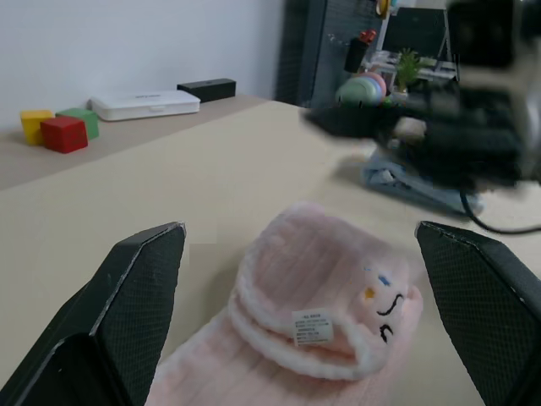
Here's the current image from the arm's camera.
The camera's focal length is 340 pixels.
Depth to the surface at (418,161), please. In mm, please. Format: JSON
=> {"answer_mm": 172}
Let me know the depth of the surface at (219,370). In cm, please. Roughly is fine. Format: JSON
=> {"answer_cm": 20}
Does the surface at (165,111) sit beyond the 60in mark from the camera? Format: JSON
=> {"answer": false}
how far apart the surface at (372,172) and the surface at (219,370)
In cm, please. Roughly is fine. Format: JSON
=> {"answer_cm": 35}
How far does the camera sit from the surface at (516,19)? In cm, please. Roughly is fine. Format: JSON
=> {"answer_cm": 16}
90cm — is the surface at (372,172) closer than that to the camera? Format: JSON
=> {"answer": true}
